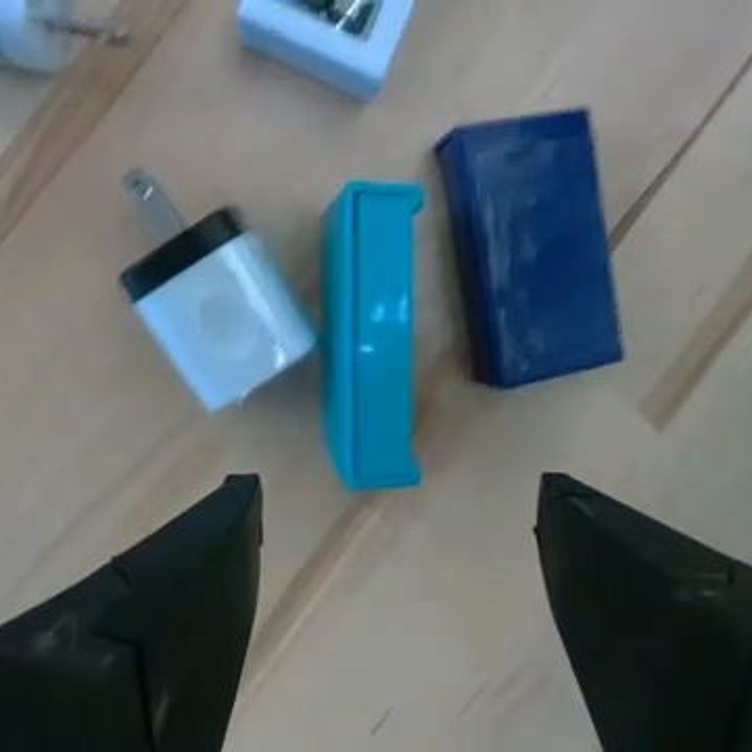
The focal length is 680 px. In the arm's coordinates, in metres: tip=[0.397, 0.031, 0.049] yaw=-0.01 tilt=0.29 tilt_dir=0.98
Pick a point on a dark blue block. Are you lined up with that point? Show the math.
Dark blue block: at (514, 163)
Going straight down, the gripper lands at: (369, 462)
Error right in the picture: about 0.036 m
Error up in the picture: about 0.064 m
Picture right, in the arm's axes = (cos(yaw), sin(yaw)) = (cos(-0.01), sin(-0.01)) = (1.000, -0.010)
Picture up, in the arm's axes = (-sin(yaw), cos(yaw)) = (0.010, 1.000)
Move = error right * picture right + error up * picture up = 0.036 * (1.000, -0.010) + 0.064 * (0.010, 1.000) = (0.037, 0.064) m
Goal = tip + move = (0.397, 0.031) + (0.037, 0.064) = (0.434, 0.095) m
Length of the move = sqrt(0.037^2 + 0.064^2) = 0.074 m
Lined up (within 0.02 m)? 0.074 >= 0.02, so no
